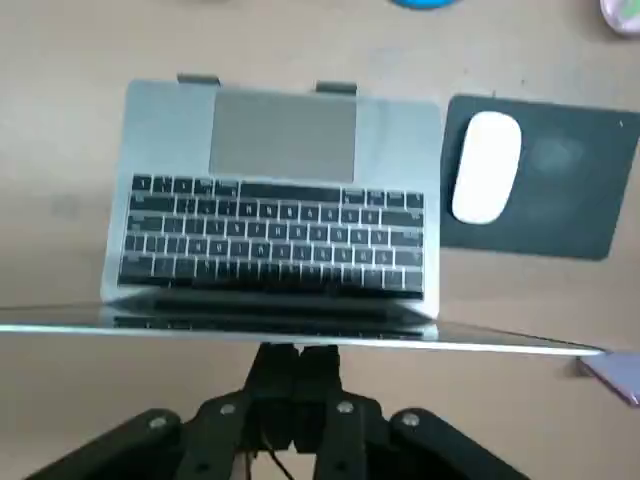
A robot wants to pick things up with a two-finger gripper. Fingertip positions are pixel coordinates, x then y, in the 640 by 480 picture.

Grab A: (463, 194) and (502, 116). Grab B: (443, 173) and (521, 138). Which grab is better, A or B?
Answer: B

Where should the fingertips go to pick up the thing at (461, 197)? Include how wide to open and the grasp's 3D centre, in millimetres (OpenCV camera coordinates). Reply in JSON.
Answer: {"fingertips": [[440, 164], [516, 186]], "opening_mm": 87, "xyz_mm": [166, -73, 410]}

